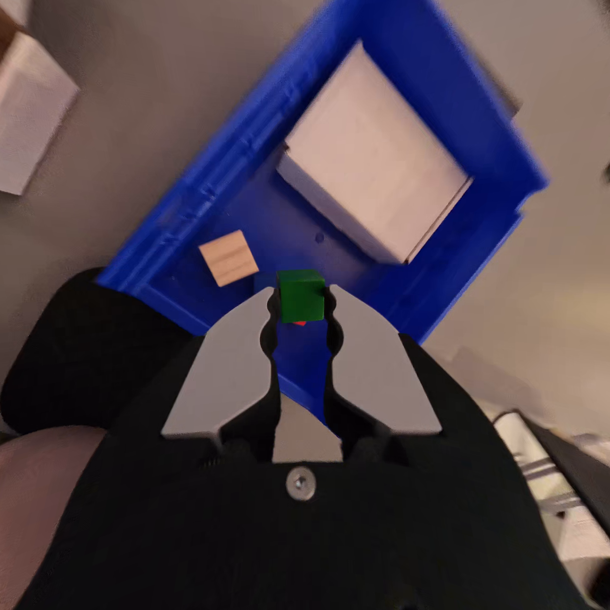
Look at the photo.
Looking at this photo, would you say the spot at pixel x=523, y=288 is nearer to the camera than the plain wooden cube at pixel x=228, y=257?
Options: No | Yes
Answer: No
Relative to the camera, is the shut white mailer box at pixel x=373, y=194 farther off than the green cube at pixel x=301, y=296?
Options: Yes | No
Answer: Yes
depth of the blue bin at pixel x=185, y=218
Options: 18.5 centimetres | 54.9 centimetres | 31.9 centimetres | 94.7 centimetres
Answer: 18.5 centimetres
